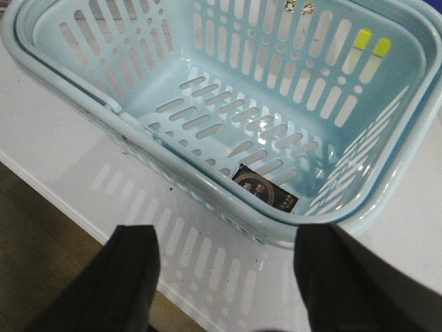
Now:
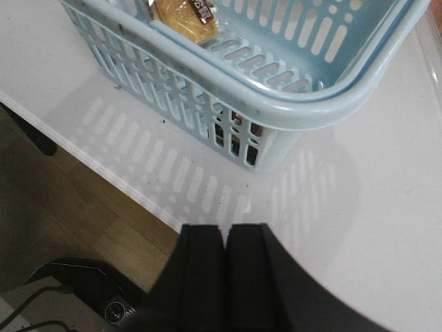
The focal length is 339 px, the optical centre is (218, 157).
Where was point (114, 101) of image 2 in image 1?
[122, 167]
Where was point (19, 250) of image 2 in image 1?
[31, 283]
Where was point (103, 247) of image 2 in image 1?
hidden
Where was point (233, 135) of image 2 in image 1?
hidden
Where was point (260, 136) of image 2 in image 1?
hidden
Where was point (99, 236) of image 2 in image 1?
hidden
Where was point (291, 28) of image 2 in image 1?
[300, 92]
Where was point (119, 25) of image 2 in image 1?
[123, 137]
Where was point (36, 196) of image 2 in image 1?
[48, 229]
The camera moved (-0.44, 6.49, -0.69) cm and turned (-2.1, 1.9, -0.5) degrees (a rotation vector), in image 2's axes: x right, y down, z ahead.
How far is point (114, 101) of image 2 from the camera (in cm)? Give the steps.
Match in image 1: (122, 167)
Lens distortion: small
Corrected for the turn = (122, 167) rotated by (2.1, -1.9, 0.5) degrees = (110, 154)
Shift in y = 154 − 101 = 53 px
Pixels from centre = 154 − 157 = -3 px
Depth = (focal length × move down − pixels from centre × move ahead) ÷ shift = (339 × 6.49 − (-3) × (-0.69)) ÷ 53 = (2200.11 − 2.07) ÷ 53 = 2198.04 ÷ 53 = 41.5 cm
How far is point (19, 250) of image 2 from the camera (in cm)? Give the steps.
Match in image 1: (31, 283)
Lens distortion: small
Corrected for the turn = (31, 283) rotated by (2.1, -1.9, 0.5) degrees = (18, 270)
Shift in y = 270 − 250 = 20 px
Pixels from centre = 270 − 157 = 113 px
Depth = (focal length × move down − pixels from centre × move ahead) ÷ shift = (339 × 6.49 − 113 × (-0.69)) ÷ 20 = (2200.11 − (-77.97)) ÷ 20 = 2278.08 ÷ 20 = 113.9 cm
